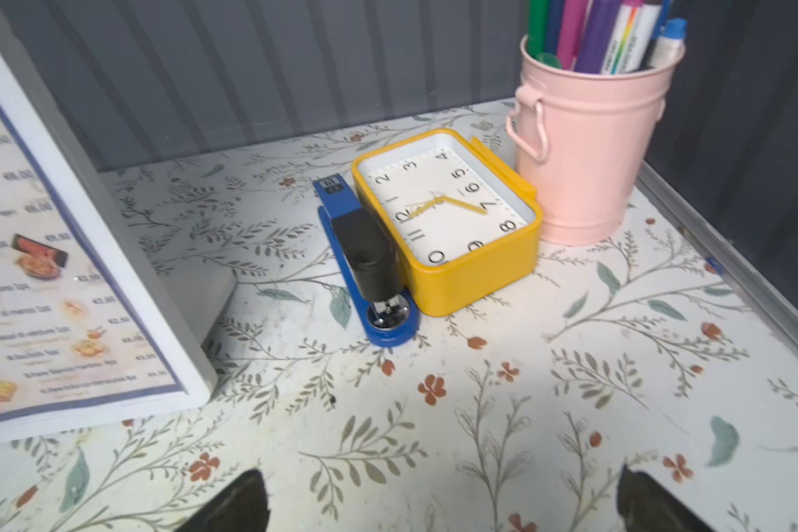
Prompt: Identify whether the DIM SUM INN menu at (x=50, y=343) is left or right of the gripper in the image.
Response: left

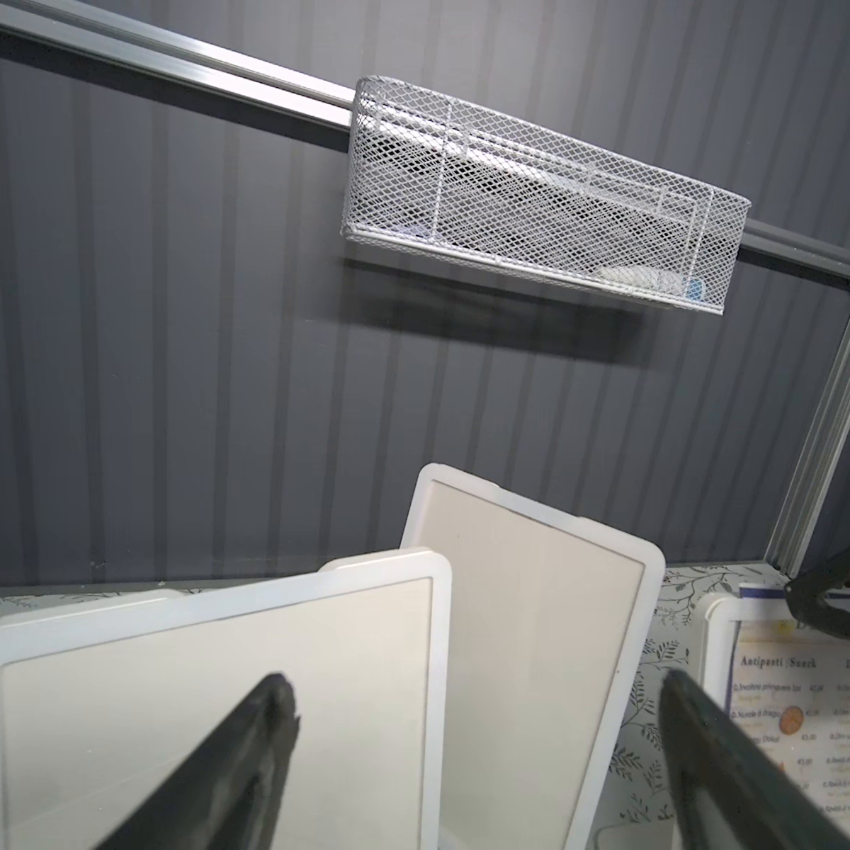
Prompt: Identify whether the lavender special menu is left or right of the gripper in the image.
Response: right

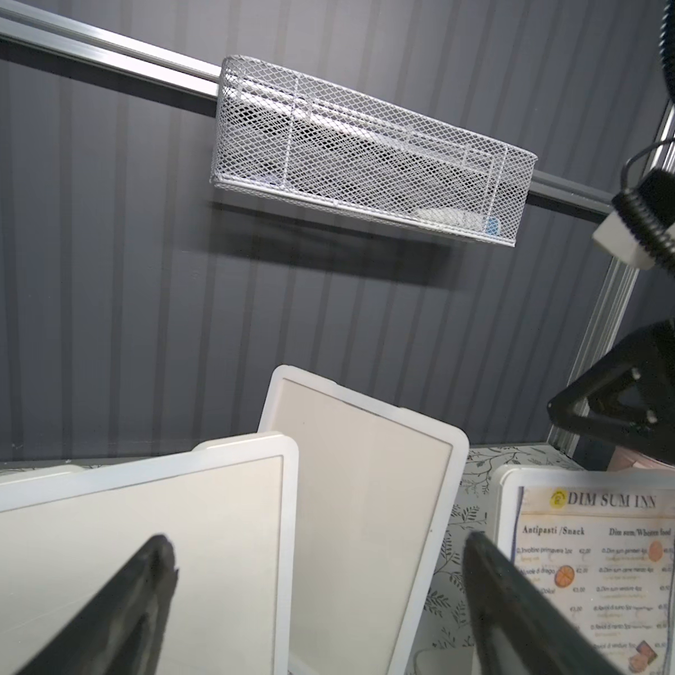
Prompt: Identify whether the lavender special menu is left or right of the gripper in the image.
Response: right

